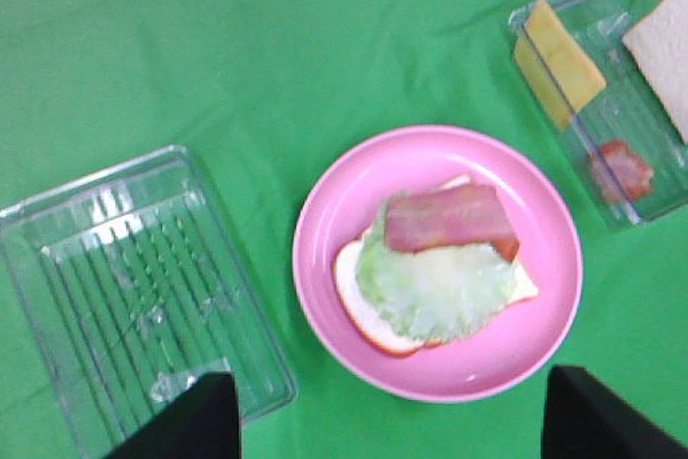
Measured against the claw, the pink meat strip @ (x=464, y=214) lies right.
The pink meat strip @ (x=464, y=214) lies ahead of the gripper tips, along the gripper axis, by 13.1 inches.
